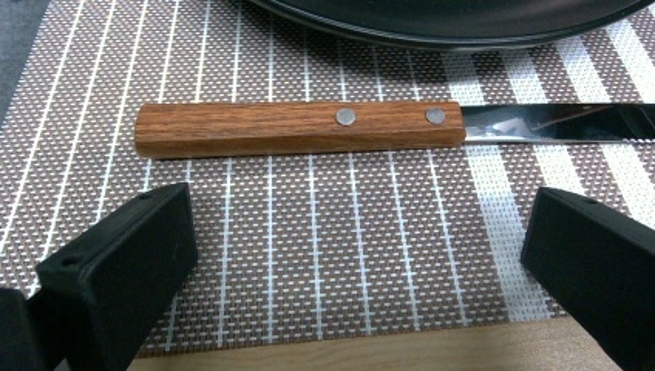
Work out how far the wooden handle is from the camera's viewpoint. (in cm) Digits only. 9.7
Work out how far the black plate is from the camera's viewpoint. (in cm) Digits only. 10.4
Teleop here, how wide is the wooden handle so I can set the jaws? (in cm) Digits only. 1.5
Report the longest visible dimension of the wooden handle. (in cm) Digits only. 9.6
